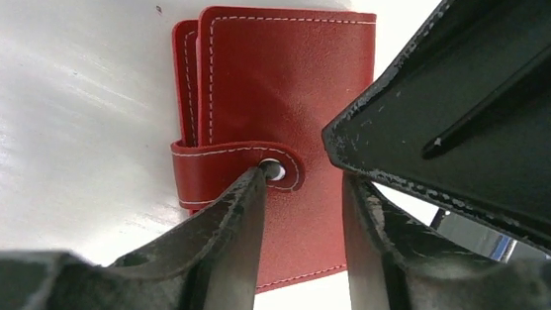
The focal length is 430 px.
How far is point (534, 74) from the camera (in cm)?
8.1
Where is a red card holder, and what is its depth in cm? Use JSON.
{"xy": [273, 64], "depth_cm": 14.1}
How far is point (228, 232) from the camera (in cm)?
8.6
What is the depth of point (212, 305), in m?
0.07
